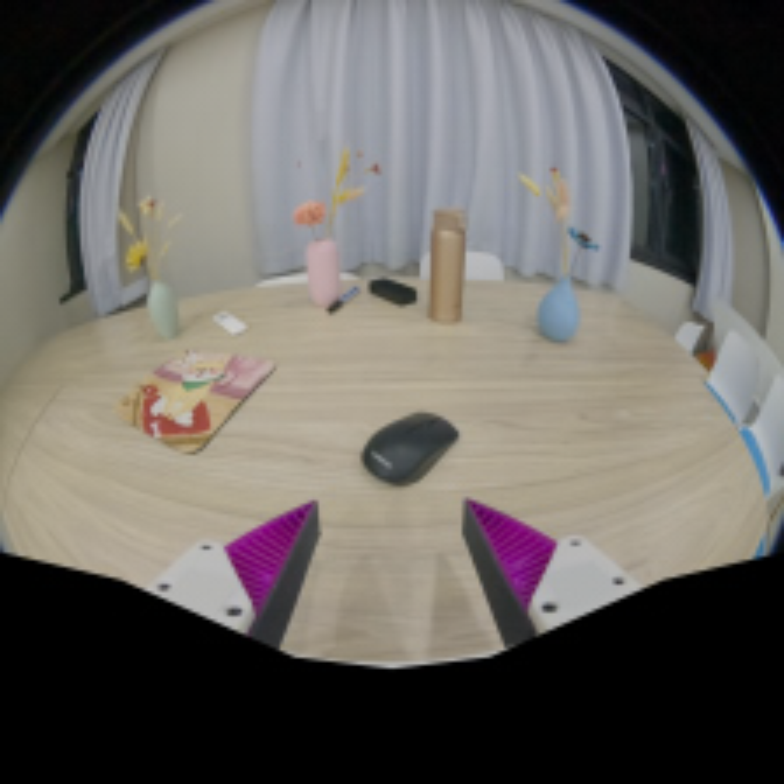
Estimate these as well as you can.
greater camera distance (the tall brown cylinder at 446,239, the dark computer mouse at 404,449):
the tall brown cylinder
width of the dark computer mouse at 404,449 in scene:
5.3 cm
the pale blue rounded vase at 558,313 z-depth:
48.1 cm
